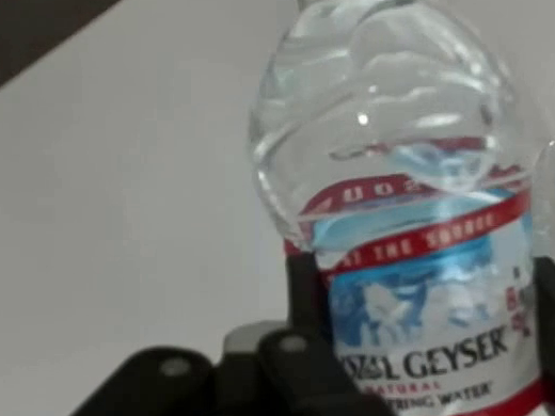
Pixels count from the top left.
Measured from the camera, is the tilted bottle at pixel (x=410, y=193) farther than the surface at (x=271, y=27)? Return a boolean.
False

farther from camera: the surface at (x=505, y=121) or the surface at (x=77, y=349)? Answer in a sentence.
The surface at (x=77, y=349) is further away.

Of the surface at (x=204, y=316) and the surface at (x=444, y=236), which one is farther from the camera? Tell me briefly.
Farther: the surface at (x=204, y=316)

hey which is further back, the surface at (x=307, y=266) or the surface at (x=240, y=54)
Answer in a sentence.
That's the surface at (x=240, y=54).

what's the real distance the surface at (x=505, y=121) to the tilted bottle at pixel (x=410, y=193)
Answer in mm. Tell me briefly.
About 30 millimetres, straight-line.

